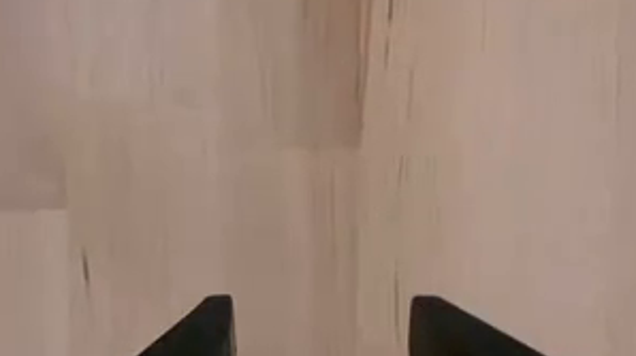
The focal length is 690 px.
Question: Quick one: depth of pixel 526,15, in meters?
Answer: 0.242 m

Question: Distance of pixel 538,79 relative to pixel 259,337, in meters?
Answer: 0.129 m

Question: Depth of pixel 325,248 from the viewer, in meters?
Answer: 0.229 m

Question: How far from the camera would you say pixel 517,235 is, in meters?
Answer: 0.246 m

